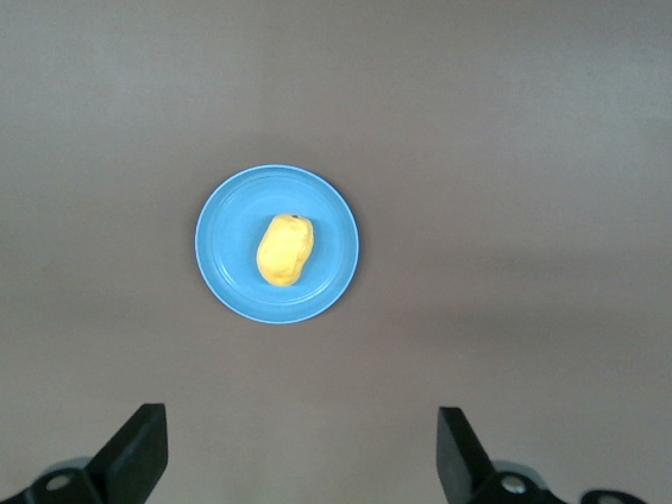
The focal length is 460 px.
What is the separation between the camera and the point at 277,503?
666 mm

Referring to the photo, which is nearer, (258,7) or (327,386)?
(258,7)

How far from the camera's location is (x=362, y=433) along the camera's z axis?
2.098 feet

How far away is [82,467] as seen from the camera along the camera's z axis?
0.114 m

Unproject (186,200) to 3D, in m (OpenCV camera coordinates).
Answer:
(-0.186, -0.064, 0.571)

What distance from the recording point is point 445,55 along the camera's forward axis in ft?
1.749

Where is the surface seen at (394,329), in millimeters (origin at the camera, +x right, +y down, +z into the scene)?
(77, 102, 606)

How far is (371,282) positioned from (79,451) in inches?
18.88

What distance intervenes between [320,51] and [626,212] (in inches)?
16.76

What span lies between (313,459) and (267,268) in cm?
29.9

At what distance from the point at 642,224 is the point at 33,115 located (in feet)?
2.503

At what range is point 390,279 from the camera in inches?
23.28

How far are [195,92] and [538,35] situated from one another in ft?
1.334

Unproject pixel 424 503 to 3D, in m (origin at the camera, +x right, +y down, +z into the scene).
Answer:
(0.128, 0.365, 0.664)

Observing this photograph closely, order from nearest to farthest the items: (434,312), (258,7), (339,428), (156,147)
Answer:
(258,7) → (156,147) → (434,312) → (339,428)

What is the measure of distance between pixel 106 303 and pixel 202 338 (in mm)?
133

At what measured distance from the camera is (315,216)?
22.41 inches

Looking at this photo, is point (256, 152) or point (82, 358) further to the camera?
point (82, 358)

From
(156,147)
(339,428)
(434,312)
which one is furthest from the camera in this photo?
(339,428)

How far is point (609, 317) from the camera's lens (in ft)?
1.968

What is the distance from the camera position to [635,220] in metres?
0.573

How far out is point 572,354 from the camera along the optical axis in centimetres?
61.1

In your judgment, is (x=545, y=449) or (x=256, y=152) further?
(x=545, y=449)
